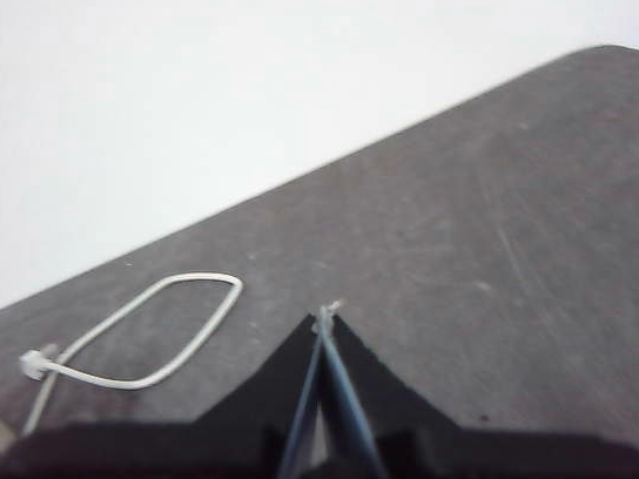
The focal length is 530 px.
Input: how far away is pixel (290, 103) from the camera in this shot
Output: 73.8 centimetres.
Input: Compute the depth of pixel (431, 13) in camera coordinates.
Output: 69.8 centimetres.
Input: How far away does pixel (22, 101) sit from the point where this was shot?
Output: 70.4 centimetres.
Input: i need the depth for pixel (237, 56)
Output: 70.1 centimetres.
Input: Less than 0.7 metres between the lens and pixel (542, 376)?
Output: Yes.
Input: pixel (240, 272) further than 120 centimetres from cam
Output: No.
